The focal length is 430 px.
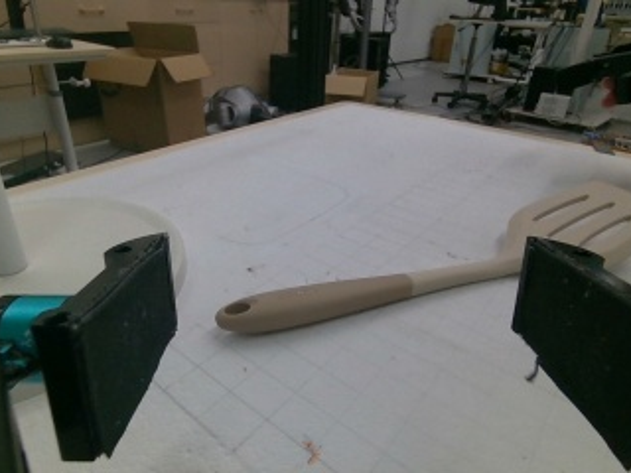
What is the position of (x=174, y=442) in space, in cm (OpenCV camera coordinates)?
(-5.7, 8.3, 16.9)

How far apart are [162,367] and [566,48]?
3.92 metres

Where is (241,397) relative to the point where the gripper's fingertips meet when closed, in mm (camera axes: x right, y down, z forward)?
(-40, 66, 79)

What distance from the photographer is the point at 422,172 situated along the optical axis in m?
0.47

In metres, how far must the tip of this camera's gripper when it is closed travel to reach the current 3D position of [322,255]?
0.19

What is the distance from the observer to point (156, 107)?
211.3 centimetres

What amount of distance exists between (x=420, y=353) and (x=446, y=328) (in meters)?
0.03

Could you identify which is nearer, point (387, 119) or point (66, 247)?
point (66, 247)

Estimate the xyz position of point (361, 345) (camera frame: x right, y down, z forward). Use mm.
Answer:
(24, 58, 226)

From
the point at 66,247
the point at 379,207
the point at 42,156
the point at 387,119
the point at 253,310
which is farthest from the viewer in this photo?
the point at 42,156

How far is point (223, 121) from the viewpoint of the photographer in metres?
2.51

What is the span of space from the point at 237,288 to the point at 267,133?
0.36 m

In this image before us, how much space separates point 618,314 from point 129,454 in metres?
0.17

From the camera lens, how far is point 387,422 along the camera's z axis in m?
0.18

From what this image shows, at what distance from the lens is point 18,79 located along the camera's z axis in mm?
1779

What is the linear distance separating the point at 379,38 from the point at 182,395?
4.02 meters

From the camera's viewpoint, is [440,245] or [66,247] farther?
[440,245]

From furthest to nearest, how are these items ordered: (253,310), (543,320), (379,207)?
(379,207)
(253,310)
(543,320)

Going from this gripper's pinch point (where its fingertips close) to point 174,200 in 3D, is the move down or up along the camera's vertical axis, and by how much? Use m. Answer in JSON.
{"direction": "up", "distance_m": 0.039}

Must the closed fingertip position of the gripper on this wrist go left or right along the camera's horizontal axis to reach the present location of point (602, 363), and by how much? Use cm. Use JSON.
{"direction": "right", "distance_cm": 4.3}

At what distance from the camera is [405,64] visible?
5.18m

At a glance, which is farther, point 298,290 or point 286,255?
point 286,255

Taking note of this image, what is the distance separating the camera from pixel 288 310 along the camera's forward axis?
0.748 feet

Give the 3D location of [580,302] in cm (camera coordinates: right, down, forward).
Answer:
(4.9, 1.2, 8.0)

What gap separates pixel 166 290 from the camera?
0.09 m

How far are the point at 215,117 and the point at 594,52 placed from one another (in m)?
2.81

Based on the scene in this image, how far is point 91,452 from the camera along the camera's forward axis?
65 mm
